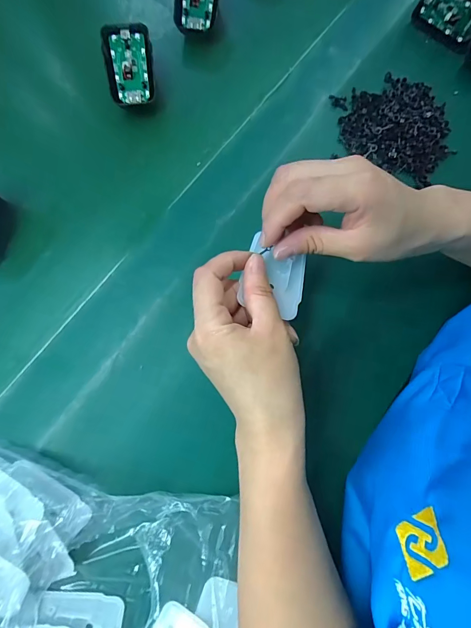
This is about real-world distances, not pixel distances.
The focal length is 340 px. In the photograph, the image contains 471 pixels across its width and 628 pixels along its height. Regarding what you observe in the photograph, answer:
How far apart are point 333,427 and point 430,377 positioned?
0.11 m

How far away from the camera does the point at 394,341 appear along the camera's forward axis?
30.5cm

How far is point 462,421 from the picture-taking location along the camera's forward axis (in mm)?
180

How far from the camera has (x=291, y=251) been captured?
230 millimetres

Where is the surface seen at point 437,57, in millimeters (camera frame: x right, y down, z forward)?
(221, -281, 358)

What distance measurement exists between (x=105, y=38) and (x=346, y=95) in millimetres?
235

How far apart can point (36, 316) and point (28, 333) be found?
1.6cm

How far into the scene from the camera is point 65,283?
31.2cm

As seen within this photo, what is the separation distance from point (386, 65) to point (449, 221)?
0.25 metres

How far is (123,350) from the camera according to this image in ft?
0.98

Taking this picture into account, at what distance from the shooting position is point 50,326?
30.7 centimetres

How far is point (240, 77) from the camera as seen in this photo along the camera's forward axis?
493 mm

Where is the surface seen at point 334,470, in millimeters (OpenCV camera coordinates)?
(86, 135, 299)

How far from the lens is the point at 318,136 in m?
0.33

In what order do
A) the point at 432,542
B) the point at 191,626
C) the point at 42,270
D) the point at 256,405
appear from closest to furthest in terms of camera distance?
the point at 432,542, the point at 256,405, the point at 191,626, the point at 42,270

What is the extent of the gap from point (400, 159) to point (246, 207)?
15.9 centimetres

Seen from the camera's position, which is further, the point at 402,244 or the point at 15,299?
the point at 15,299

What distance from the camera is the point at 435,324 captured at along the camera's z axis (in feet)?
1.00

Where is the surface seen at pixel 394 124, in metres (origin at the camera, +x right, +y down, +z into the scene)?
(0.155, -0.185, 0.323)

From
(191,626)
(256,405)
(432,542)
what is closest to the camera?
(432,542)

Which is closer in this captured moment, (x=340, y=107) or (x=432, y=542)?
(x=432, y=542)

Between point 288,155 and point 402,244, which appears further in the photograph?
point 288,155

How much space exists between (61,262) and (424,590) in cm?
33.4
